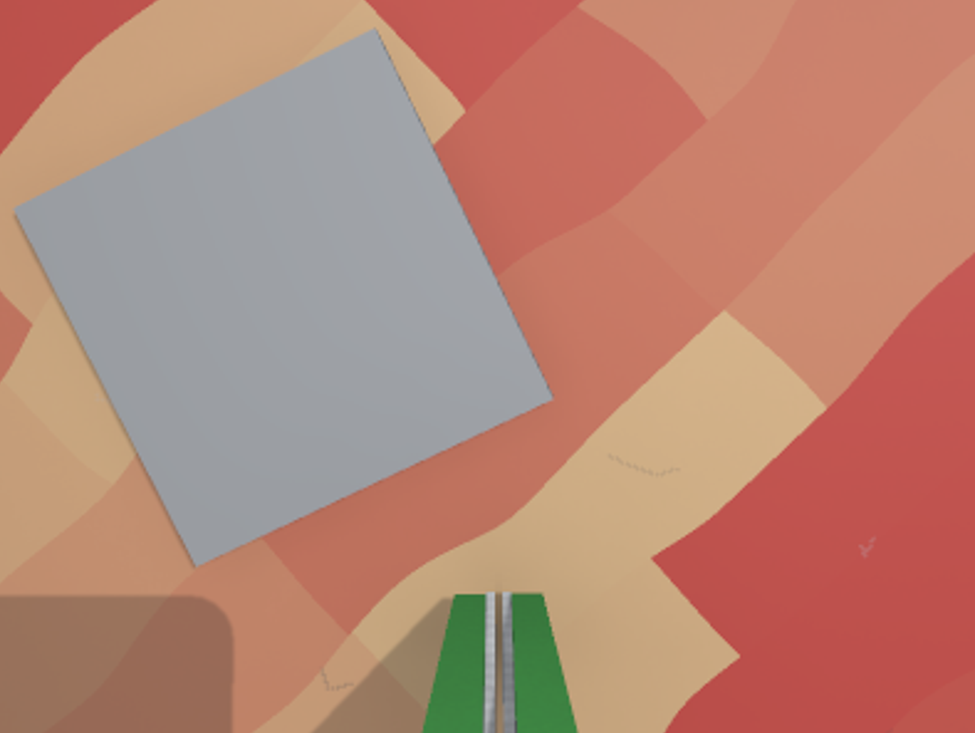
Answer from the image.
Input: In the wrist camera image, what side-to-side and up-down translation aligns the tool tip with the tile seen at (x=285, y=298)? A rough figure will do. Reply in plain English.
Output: Roughly 1 inch to the left and 2 inches up.
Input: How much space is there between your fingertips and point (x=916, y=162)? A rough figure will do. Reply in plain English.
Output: 3 inches, roughly.
